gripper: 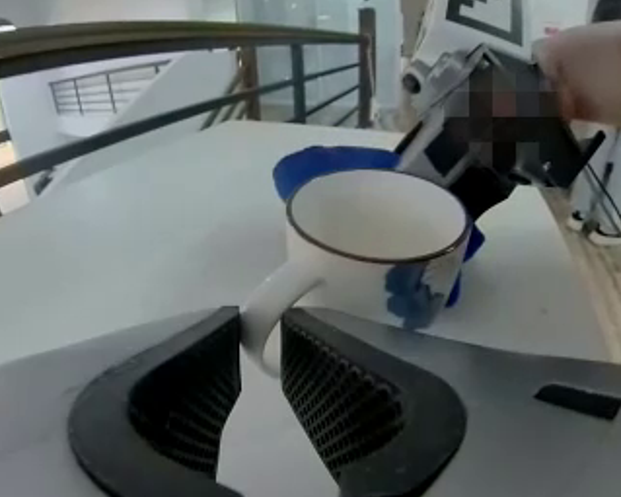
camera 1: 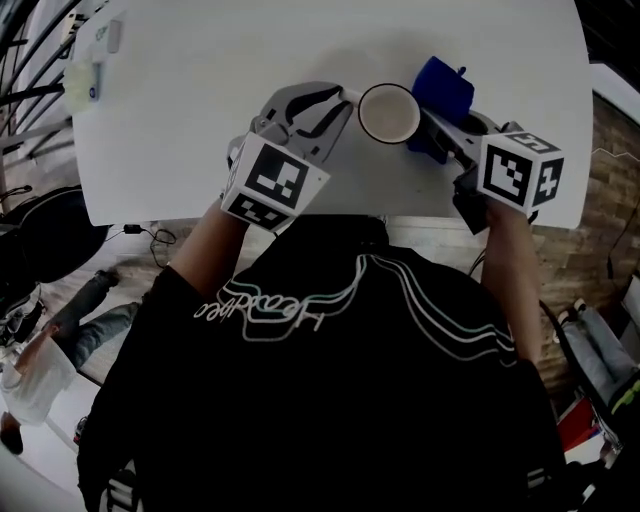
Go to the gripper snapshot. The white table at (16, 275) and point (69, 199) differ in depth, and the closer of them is the white table at (16, 275).
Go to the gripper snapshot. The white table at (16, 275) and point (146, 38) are 24.4 inches apart.
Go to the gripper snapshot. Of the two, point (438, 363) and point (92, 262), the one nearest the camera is point (438, 363).
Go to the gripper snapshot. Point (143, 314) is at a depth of 8.2 inches.
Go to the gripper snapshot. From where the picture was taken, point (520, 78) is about 5.7 inches away.
